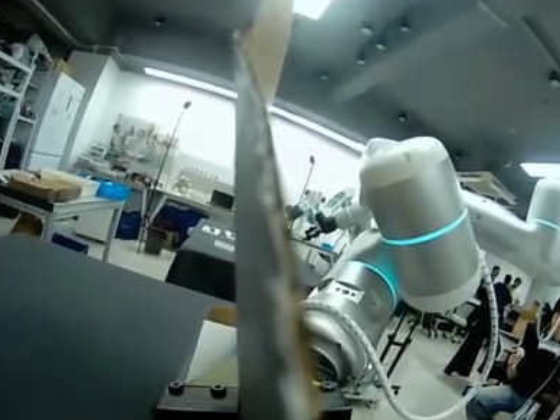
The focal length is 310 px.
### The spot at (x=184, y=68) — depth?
4011 mm

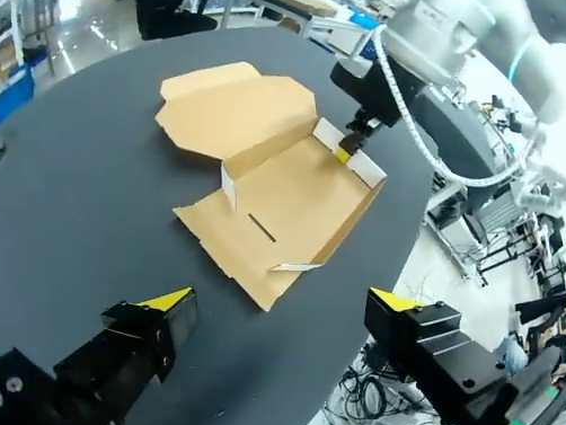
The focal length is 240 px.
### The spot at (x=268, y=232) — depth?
271 mm

